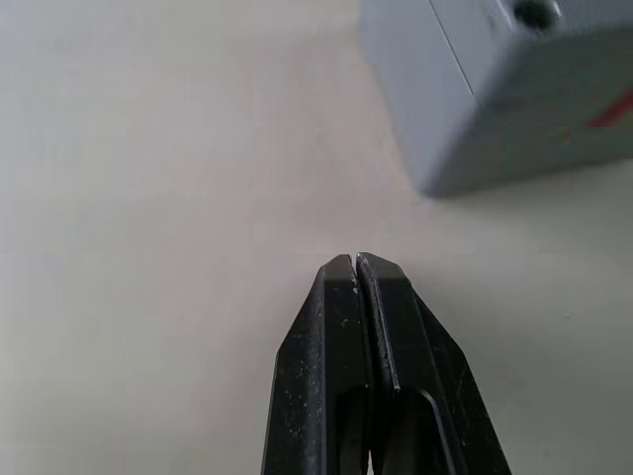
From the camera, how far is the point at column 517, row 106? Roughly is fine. Looks like 8 centimeters.
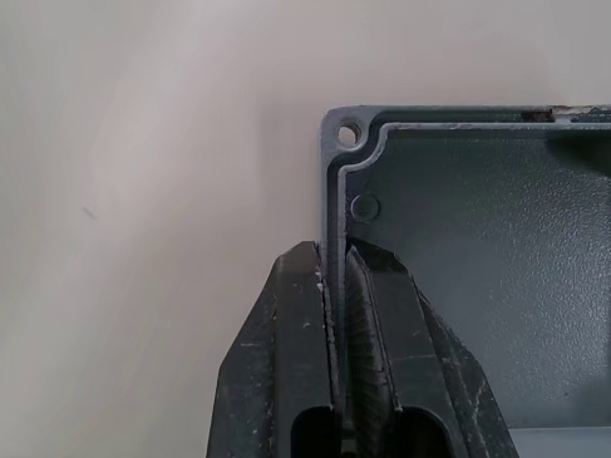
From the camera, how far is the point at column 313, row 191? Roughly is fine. Looks like 11 centimeters.
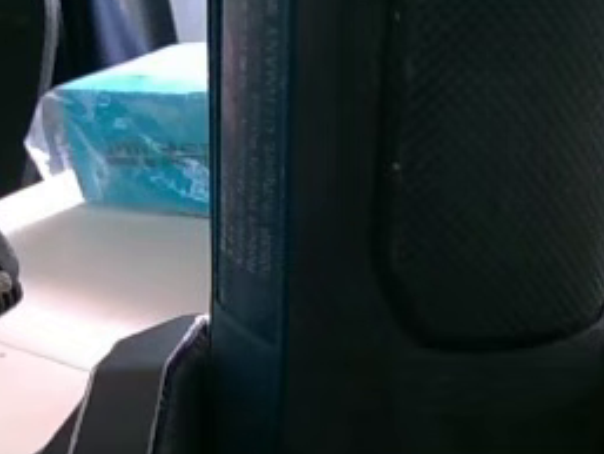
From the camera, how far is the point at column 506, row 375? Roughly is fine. Looks like 7 centimeters.
